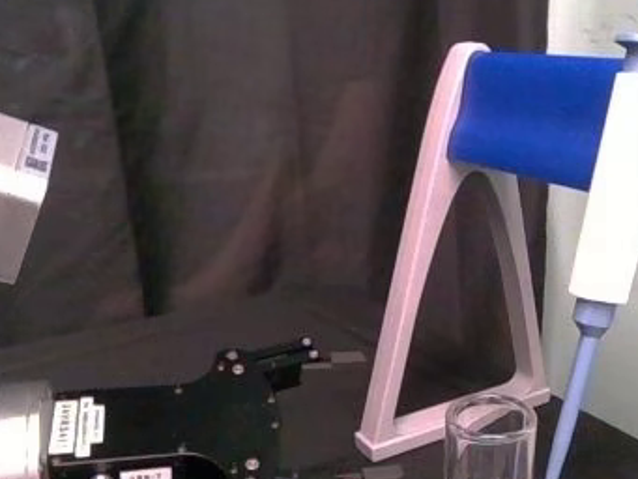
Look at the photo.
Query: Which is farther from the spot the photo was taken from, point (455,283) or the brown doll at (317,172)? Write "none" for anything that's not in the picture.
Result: none
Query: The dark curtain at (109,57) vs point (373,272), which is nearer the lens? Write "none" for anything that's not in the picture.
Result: The dark curtain at (109,57).
